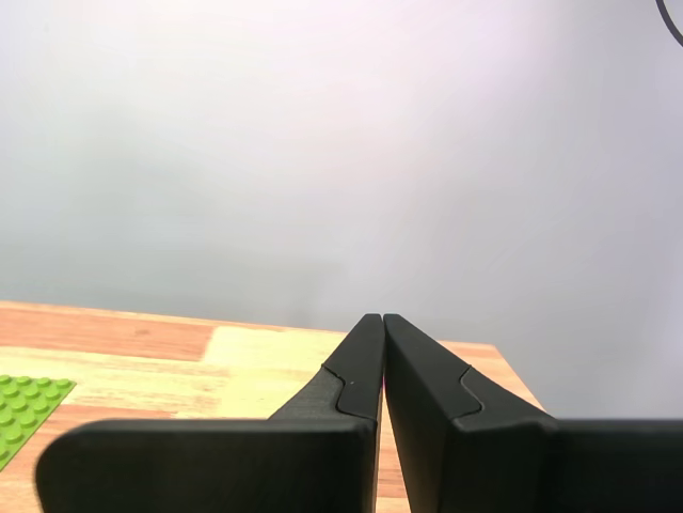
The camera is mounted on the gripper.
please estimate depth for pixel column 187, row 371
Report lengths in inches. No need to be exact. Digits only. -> 16
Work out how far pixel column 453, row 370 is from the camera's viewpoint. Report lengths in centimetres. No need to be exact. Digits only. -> 7
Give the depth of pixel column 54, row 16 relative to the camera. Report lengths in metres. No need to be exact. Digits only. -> 0.85
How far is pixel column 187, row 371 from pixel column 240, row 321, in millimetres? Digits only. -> 680
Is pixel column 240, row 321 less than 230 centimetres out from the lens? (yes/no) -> yes
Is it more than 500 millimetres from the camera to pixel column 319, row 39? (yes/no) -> yes
